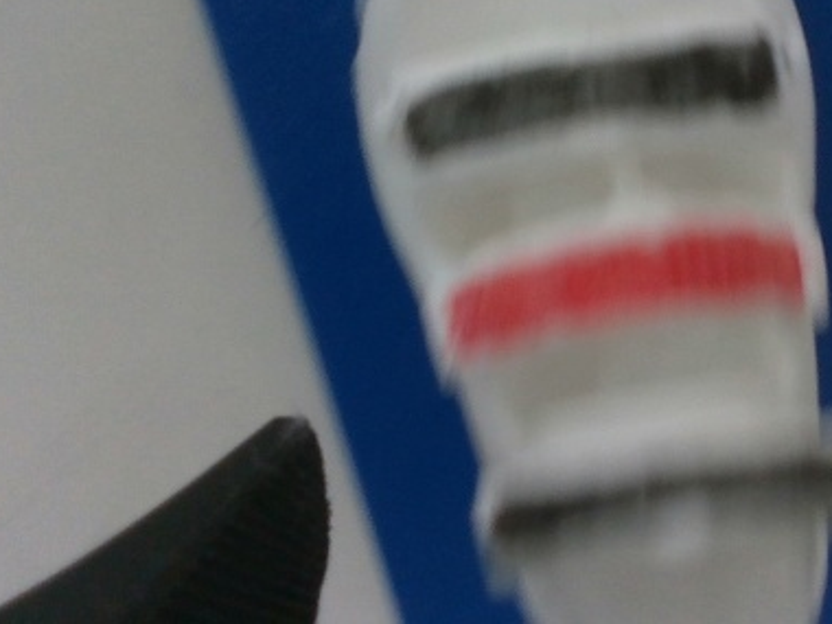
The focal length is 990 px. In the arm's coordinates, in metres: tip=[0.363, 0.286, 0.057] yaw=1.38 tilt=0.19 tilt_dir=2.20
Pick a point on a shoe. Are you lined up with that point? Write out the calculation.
Shoe: pixel (601, 274)
Where the gripper would land: (613, 502)
Error right in the picture: about -0.002 m
Error up in the picture: about 0.028 m
Picture right, in the arm's axes = (cos(yaw), sin(yaw)) = (cos(1.38), sin(1.38)) = (0.190, 0.982)
Picture up, in the arm's axes = (-sin(yaw), cos(yaw)) = (-0.982, 0.190)
Move = error right * picture right + error up * picture up = -0.002 * (0.190, 0.982) + 0.028 * (-0.982, 0.190) = (-0.028, 0.003) m
Goal = tip + move = (0.363, 0.286) + (-0.028, 0.003) = (0.335, 0.289) m
Distance to move = sqrt((-0.028)^2 + 0.003^2) = 0.028 m
Lined up (within 0.02 m)? 0.028 >= 0.02, so no
